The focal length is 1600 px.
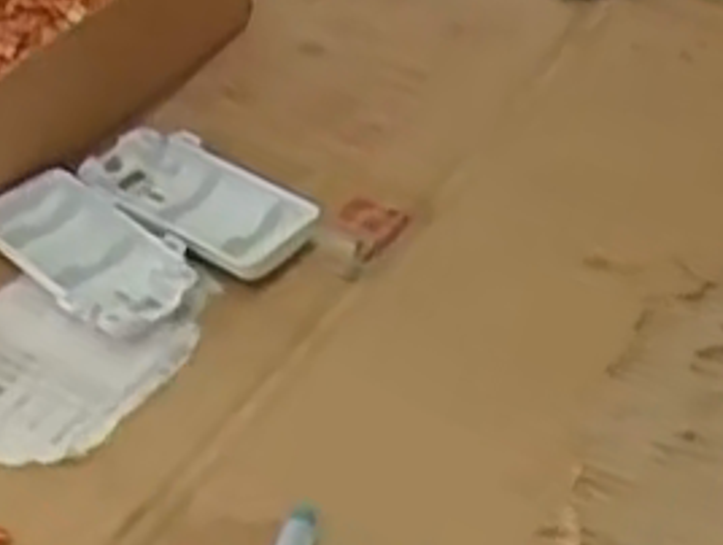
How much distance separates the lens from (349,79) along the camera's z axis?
26.98 inches

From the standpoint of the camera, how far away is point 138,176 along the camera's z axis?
0.64 metres

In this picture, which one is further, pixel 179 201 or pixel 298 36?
pixel 298 36

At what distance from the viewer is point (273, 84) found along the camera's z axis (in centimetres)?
68.2

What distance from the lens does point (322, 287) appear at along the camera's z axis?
1.937 feet

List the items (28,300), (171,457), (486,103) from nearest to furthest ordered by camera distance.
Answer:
(171,457)
(28,300)
(486,103)

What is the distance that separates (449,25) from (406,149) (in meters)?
0.09

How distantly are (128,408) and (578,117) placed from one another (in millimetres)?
235

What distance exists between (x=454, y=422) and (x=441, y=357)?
0.03m

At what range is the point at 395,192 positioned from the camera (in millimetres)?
635

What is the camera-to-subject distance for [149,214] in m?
0.62

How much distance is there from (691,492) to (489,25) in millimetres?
262

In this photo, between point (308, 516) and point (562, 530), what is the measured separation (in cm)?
8.1

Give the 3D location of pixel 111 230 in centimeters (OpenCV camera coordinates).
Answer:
(-9.5, -1.6, 60.3)

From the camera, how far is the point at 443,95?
0.67 m

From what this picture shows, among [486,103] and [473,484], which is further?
[486,103]

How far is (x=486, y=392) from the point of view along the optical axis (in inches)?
22.08

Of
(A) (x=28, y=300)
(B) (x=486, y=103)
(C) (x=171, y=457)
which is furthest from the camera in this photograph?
(B) (x=486, y=103)

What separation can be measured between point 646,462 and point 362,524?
9.7 centimetres

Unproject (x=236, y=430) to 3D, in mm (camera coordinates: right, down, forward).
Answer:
(-42, 53, 534)

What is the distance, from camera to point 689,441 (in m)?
0.55

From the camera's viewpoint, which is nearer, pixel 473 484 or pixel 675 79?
pixel 473 484

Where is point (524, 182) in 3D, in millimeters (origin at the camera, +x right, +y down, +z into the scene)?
(64, -36, 642)
